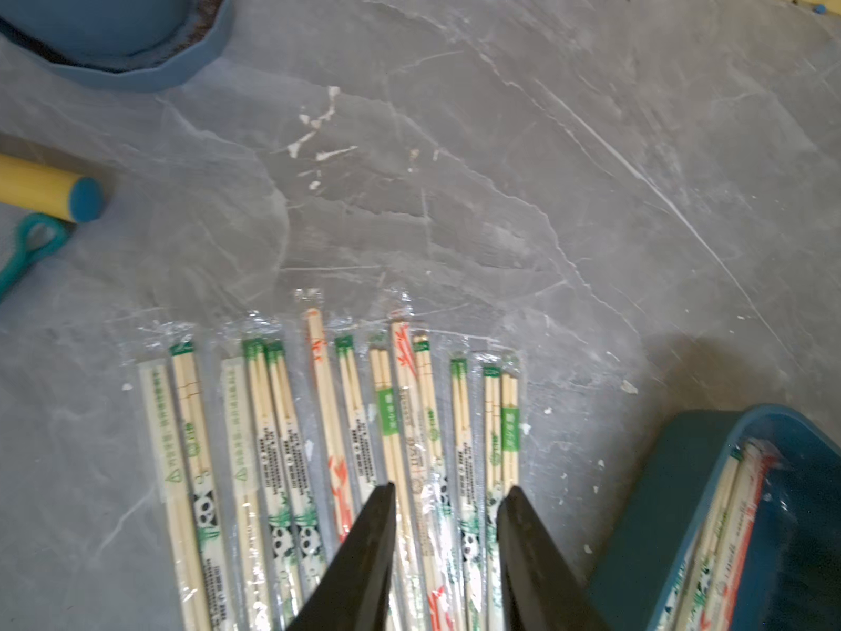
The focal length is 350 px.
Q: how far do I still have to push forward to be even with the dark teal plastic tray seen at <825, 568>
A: 8.6 cm.
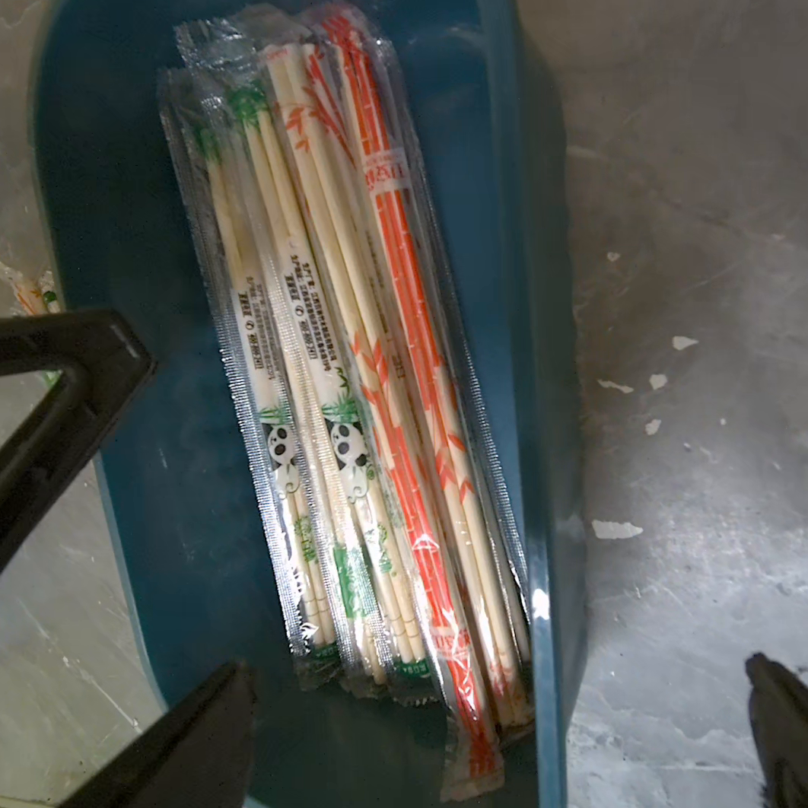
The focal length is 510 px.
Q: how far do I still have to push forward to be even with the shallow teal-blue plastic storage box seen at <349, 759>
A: 4.7 cm.
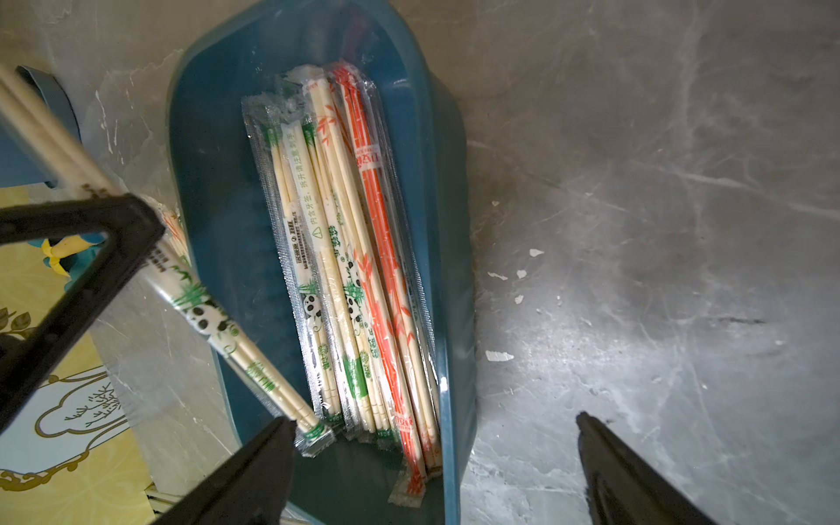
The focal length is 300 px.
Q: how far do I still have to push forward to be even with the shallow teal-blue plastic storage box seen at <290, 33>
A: 10.0 cm.
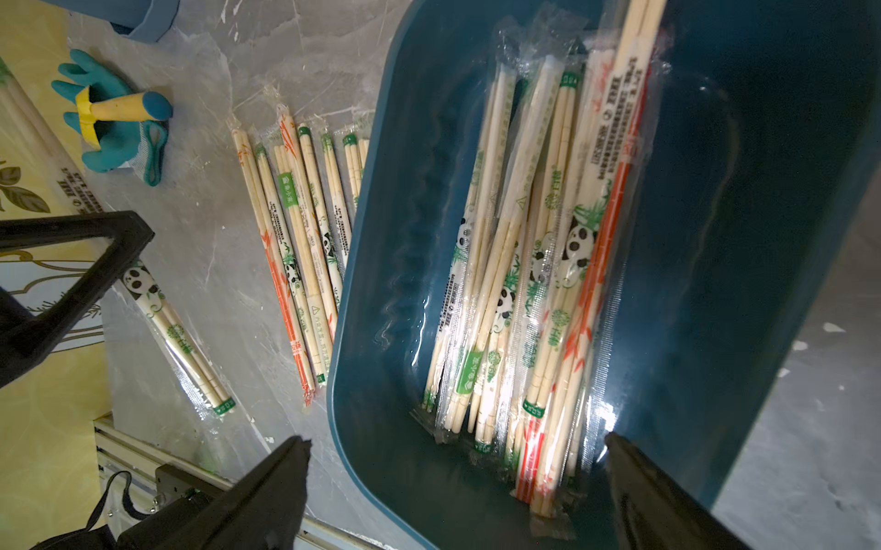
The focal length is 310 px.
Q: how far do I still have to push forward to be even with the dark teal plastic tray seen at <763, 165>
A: 7.2 cm.
